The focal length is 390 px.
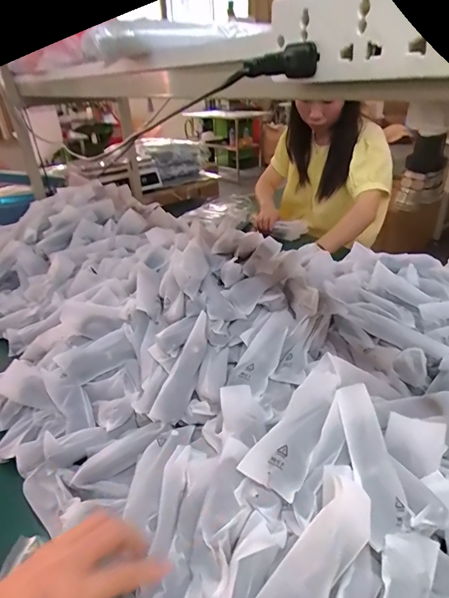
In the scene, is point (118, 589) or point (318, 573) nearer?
point (118, 589)

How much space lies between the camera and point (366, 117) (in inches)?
42.64

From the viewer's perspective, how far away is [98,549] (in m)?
0.306

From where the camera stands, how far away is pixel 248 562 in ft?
1.158

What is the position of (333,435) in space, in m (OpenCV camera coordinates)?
(0.118, 0.148, 0.417)

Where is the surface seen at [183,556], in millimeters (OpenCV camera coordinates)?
(-41, 261, 390)

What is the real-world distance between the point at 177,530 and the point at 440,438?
11.60 inches

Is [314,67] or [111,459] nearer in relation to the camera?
[314,67]

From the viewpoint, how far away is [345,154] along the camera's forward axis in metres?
1.110

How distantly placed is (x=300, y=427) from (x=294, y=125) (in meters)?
1.011

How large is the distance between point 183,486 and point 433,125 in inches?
16.76

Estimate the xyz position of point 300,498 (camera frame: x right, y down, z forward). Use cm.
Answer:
(7.4, 19.4, 37.4)

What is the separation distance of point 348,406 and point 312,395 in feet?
0.136

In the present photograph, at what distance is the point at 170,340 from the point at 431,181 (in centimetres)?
36.2

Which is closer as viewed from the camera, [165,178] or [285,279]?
[285,279]

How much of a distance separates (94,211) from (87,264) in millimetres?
198

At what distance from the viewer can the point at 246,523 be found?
1.251ft

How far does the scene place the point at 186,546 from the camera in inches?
15.63

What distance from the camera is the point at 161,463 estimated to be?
452 millimetres

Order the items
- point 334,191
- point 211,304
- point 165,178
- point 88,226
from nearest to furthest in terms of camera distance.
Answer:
point 211,304 < point 88,226 < point 334,191 < point 165,178

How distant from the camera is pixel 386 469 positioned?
15.33 inches

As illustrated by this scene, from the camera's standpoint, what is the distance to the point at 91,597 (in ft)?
0.934

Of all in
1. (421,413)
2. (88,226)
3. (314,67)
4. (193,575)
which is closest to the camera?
(314,67)
